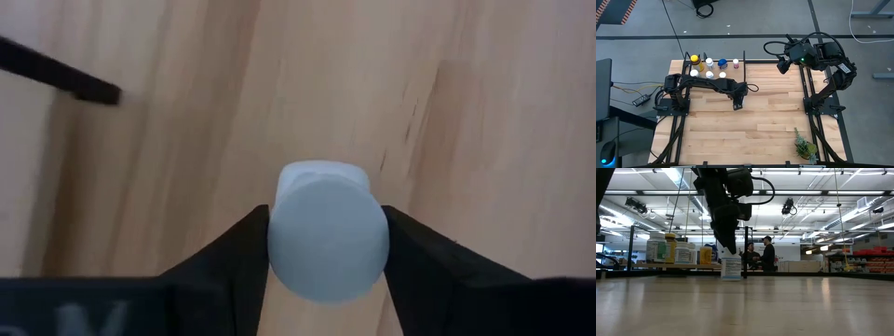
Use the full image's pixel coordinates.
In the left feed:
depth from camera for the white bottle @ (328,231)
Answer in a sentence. The distance from the camera to the white bottle @ (328,231) comes out to 9.3 centimeters.
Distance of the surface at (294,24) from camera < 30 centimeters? yes
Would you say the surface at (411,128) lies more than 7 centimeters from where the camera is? yes
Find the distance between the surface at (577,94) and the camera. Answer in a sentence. From the lens, the surface at (577,94) is about 18.2 centimeters away.
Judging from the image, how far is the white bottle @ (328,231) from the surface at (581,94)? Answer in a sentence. The vector from the white bottle @ (328,231) to the surface at (581,94) has a length of 19.7 centimeters.
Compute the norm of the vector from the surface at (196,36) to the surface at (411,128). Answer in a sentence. The direct distance between the surface at (196,36) and the surface at (411,128) works out to 13.7 centimeters.
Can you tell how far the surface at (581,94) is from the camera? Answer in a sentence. Looking through the camera, the surface at (581,94) is about 18.2 centimeters away.
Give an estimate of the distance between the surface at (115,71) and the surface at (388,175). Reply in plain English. Straight-line distance, the surface at (115,71) to the surface at (388,175): 17.1 centimeters.
